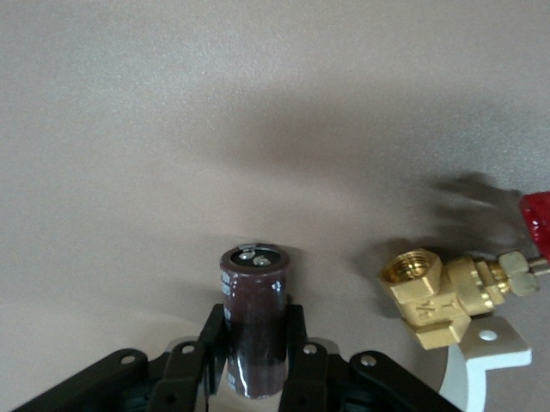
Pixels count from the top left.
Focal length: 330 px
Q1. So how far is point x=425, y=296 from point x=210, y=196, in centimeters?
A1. My estimate is 9.9 centimeters.

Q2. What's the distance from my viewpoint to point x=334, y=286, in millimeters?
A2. Around 157 millimeters.

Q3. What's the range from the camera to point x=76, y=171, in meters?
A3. 0.153 meters.

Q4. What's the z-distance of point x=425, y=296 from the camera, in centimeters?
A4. Roughly 12.9 centimeters.

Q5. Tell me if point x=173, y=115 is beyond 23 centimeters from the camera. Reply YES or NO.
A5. NO

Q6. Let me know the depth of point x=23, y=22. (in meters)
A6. I'd estimate 0.137 meters.

